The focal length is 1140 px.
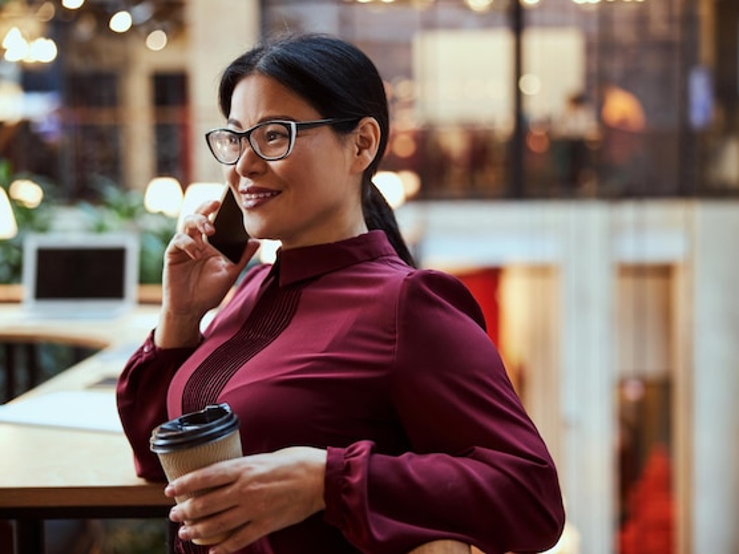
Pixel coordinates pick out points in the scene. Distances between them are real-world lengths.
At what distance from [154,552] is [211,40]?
6.73m

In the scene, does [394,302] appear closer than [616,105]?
Yes

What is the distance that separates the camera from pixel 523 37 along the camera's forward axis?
1178 centimetres

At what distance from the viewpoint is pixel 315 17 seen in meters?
11.5

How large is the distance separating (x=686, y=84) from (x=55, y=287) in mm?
8829

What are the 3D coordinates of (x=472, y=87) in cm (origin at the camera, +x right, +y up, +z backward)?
(115, 212, -1275)

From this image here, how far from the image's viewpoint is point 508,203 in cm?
1138

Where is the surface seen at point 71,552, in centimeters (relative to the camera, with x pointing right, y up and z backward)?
(-67, -62, -257)

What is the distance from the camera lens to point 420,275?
57.0 inches

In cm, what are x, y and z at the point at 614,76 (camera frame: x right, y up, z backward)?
(259, 212, -1210)

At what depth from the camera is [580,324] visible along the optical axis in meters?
11.3

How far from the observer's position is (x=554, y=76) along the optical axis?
12370 mm

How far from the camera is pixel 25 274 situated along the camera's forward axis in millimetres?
4807

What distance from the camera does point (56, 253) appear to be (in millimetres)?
4764

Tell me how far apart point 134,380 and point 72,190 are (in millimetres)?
10306

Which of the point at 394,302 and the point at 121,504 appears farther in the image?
the point at 121,504

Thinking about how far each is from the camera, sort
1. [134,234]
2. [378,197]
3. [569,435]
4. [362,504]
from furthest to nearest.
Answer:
[569,435], [134,234], [378,197], [362,504]

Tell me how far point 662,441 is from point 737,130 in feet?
11.3

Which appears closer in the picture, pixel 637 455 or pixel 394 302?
pixel 394 302

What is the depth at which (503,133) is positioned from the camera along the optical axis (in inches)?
468

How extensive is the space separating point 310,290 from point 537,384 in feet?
35.6

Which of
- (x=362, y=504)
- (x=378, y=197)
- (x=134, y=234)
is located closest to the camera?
(x=362, y=504)

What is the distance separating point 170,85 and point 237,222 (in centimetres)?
1174
